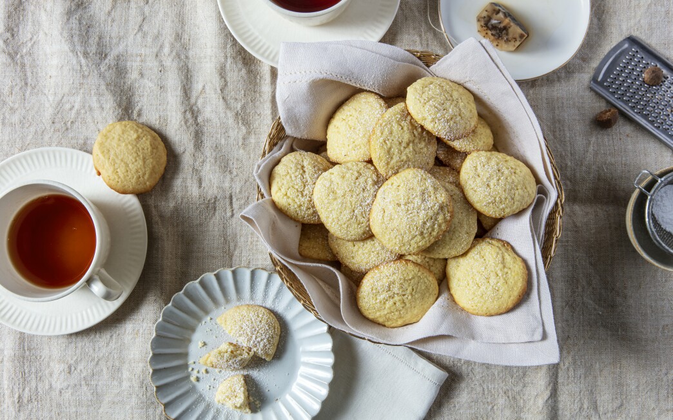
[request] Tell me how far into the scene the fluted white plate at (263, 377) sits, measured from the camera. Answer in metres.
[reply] Maybe 0.520 metres.
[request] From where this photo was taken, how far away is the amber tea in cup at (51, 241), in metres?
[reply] 0.498 metres from the camera.
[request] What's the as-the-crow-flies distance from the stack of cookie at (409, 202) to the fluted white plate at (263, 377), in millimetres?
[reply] That's roughly 202 millimetres.
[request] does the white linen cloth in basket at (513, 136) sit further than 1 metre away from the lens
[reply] No.
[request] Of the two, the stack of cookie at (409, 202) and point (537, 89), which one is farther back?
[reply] Point (537, 89), by depth.
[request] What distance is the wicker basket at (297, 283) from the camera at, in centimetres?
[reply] 47.2 centimetres or so.
